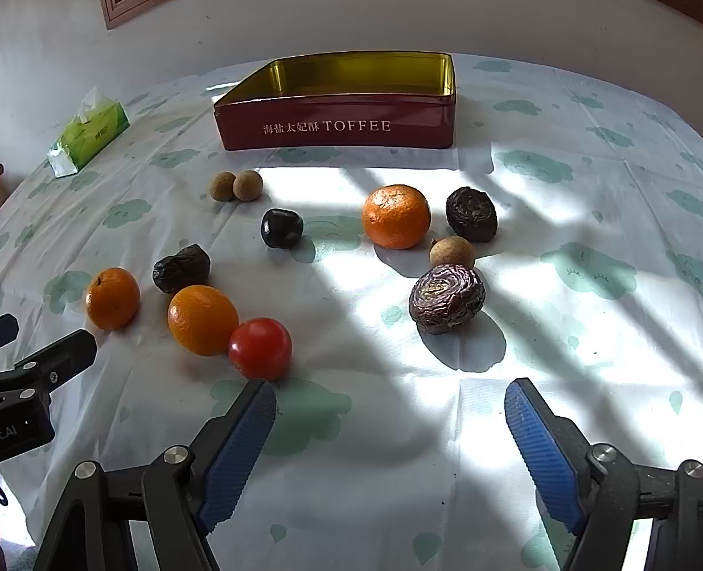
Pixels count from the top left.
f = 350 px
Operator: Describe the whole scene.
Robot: A table covered with a pale cloth with green cloud-like patterns holds scattered round fruits in orange, red, brown and dark purple. An open box stands toward the back with a green packet off to the left, and black gripper jaws with blue pads reach in from the bottom. Bright sunlight and shadows fall across the cloth.
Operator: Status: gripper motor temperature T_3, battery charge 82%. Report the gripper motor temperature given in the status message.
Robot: The gripper motor temperature is T_3.
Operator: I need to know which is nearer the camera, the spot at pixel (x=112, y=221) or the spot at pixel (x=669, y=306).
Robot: spot at pixel (x=669, y=306)
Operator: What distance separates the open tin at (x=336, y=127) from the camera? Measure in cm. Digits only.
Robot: 29.2
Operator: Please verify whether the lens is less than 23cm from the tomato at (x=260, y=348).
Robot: Yep
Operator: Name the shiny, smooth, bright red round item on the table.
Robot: A tomato
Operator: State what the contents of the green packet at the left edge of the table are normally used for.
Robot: They look like tissues, which are normally used for wiping hands, faces or small spills.
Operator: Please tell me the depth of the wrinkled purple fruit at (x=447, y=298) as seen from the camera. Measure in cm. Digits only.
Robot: 15.7
